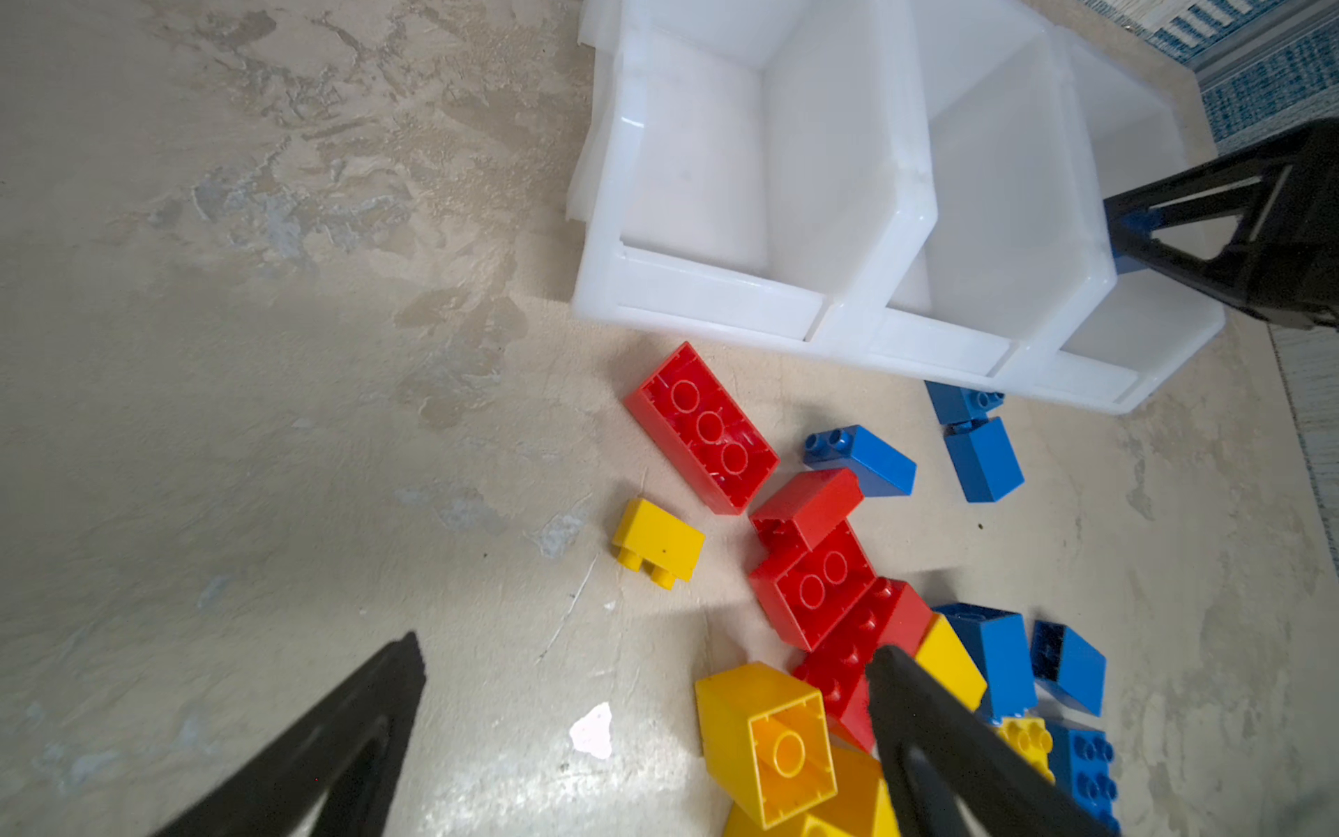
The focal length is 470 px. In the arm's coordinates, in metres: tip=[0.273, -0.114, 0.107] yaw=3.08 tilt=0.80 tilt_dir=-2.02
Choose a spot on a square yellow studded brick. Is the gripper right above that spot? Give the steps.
Square yellow studded brick: pixel (653, 538)
Where the gripper would land: (553, 614)
Error right in the picture ≈ 0.035 m
Error up in the picture ≈ 0.026 m
Picture right, in the arm's axes = (cos(yaw), sin(yaw)) = (cos(3.08), sin(3.08)) = (-0.998, 0.062)
Picture up, in the arm's axes = (-sin(yaw), cos(yaw)) = (-0.062, -0.998)
Move = error right × picture right + error up × picture up = 0.035 × (-0.998, 0.062) + 0.026 × (-0.062, -0.998) = (-0.037, -0.024) m
New position = tip + move = (0.273, -0.114) + (-0.037, -0.024) = (0.236, -0.138) m
Distance to move = √((-0.037)² + (-0.024)²) = 0.044 m
Lined up (within 0.02 m)? 0.044 ≥ 0.02, so no
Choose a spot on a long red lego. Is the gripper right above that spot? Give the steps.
Long red lego: pixel (685, 411)
Where the gripper would land: (553, 614)
Error right in the picture ≈ 0.047 m
Error up in the picture ≈ 0.073 m
Picture right, in the arm's axes = (cos(yaw), sin(yaw)) = (cos(3.08), sin(3.08)) = (-0.998, 0.062)
Picture up, in the arm's axes = (-sin(yaw), cos(yaw)) = (-0.062, -0.998)
Move = error right × picture right + error up × picture up = 0.047 × (-0.998, 0.062) + 0.073 × (-0.062, -0.998) = (-0.051, -0.070) m
New position = tip + move = (0.273, -0.114) + (-0.051, -0.070) = (0.222, -0.184) m
Distance to move = √((-0.051)² + (-0.070)²) = 0.087 m
Lined up (within 0.02 m)? 0.087 ≥ 0.02, so no
